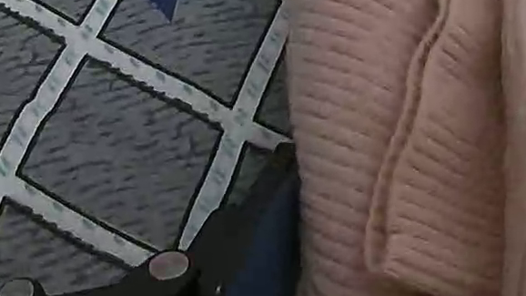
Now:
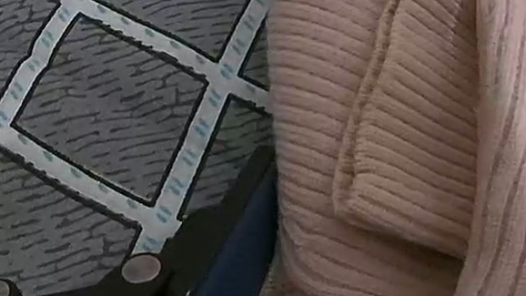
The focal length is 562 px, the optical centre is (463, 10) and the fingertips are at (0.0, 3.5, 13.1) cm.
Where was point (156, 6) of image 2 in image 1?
[167, 47]
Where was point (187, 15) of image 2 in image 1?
[199, 56]
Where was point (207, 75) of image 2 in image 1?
[222, 122]
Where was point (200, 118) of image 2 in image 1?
[217, 168]
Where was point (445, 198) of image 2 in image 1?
[478, 254]
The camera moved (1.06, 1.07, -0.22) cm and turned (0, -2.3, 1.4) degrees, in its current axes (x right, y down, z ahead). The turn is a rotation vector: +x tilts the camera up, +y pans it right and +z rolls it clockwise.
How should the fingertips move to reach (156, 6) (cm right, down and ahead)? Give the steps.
Match in image 1: (167, 47)
Lens distortion: too large to triangulate
Depth ≈ 12.1 cm
Right of the camera ≈ -7.4 cm
Down from the camera ≈ -0.1 cm
From the fingertips = (right, down, depth) − fingertips = (-7.4, -0.1, 12.1) − (0.0, 3.5, 13.1) = (-7.4, -3.6, -1.0) cm
Between the fingers? no
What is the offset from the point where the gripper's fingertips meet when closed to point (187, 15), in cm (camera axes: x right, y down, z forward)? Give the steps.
Match in image 1: (199, 56)
Lens distortion: too large to triangulate
Depth ≈ 12.4 cm
Right of the camera ≈ -6.7 cm
Down from the camera ≈ 0.1 cm
From the fingertips = (right, down, depth) − fingertips = (-6.7, 0.1, 12.4) − (0.0, 3.5, 13.1) = (-6.7, -3.4, -0.7) cm
Between the fingers? no
